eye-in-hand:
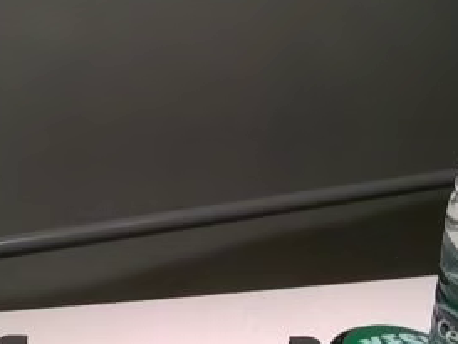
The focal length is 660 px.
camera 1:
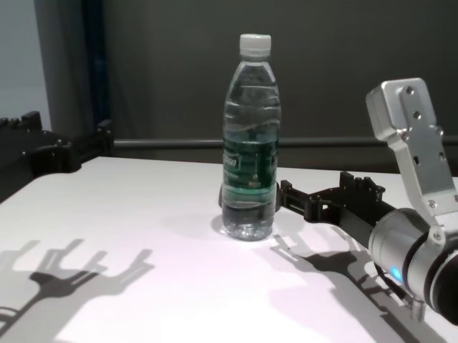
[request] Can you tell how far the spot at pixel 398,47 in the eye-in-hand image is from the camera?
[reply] The distance between the lens and the spot at pixel 398,47 in the eye-in-hand image is 1000 millimetres.
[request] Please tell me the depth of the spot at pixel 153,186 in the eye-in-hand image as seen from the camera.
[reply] The spot at pixel 153,186 in the eye-in-hand image appears at a camera distance of 897 millimetres.
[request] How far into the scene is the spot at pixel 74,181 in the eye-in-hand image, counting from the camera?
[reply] From the lens, the spot at pixel 74,181 in the eye-in-hand image is about 839 millimetres away.
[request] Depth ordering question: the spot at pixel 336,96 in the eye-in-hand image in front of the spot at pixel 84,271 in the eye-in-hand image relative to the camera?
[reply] no
